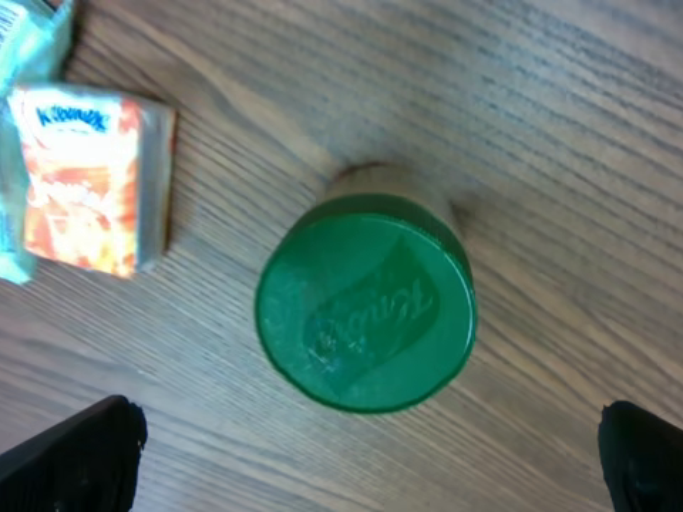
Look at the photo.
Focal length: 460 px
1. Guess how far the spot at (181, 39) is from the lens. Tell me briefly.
Somewhere near 198 mm.
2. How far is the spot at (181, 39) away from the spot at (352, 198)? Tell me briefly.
~119 mm
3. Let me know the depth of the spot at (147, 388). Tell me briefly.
Roughly 262 mm from the viewpoint.
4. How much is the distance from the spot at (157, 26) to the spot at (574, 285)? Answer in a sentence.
It's about 215 mm.
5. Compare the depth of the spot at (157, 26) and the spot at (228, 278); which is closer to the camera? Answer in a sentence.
Pretty sure it's the spot at (157, 26).
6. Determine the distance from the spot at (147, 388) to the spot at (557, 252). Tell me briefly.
225 mm
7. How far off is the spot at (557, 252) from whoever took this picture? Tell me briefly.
203 mm from the camera.
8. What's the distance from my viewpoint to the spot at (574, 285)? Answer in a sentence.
The depth is 207 mm.
